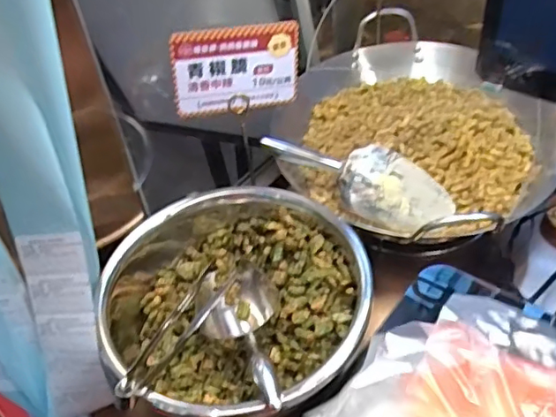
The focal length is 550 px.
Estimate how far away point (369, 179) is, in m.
0.67
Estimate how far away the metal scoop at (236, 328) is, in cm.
58.9
